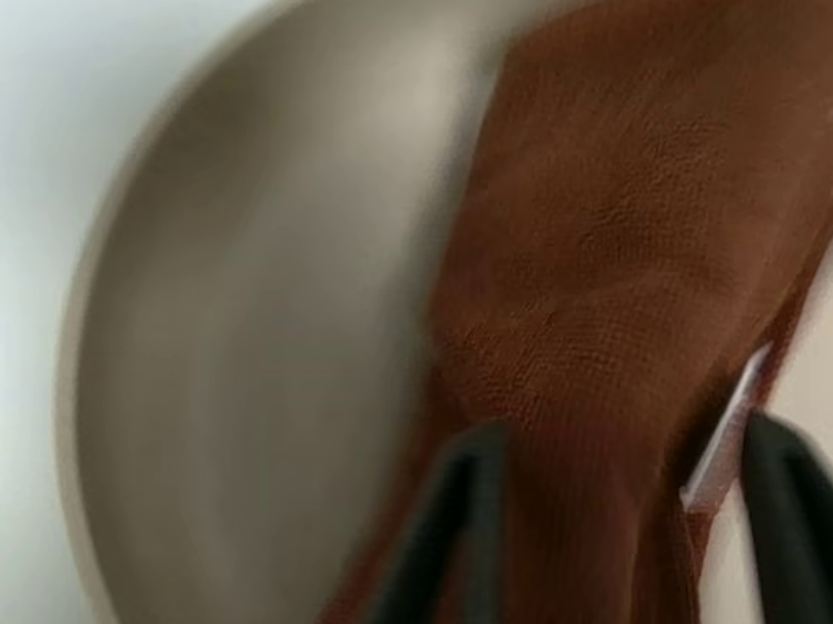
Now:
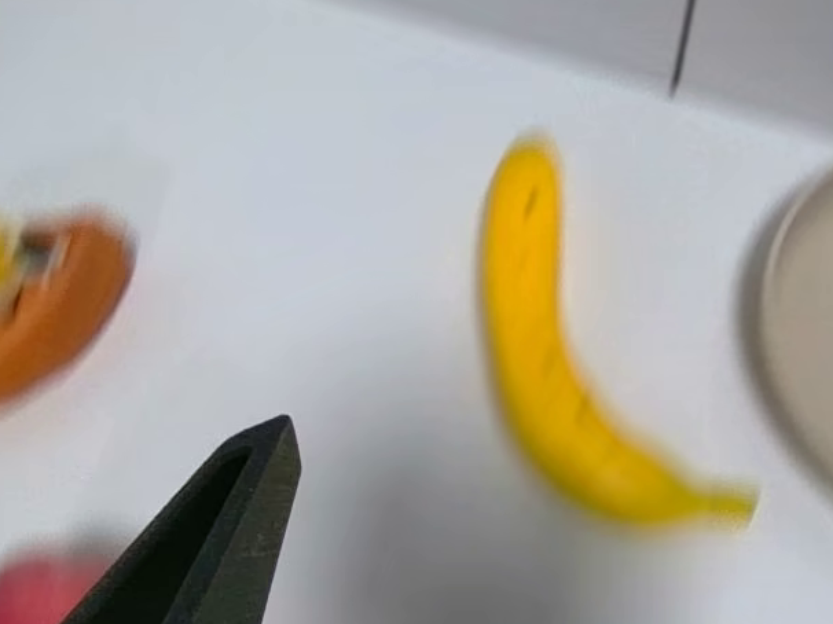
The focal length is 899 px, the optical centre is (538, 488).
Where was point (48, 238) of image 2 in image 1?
out of view
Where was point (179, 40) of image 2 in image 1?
out of view
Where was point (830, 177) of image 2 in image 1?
[293, 32]
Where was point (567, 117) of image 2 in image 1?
out of view
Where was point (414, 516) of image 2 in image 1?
out of view
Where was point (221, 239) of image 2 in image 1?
out of view
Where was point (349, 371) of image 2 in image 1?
out of view
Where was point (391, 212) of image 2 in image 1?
out of view
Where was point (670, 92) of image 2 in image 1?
out of view
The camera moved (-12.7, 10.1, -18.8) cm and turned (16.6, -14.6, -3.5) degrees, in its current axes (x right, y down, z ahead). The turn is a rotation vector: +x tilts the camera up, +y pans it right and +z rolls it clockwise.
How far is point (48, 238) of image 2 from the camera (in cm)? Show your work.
In image 1: out of view, so can't triangulate
Depth by eye ≈ 36.3 cm
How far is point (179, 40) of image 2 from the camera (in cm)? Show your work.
In image 1: out of view, so can't triangulate
Depth by eye ≈ 47.6 cm
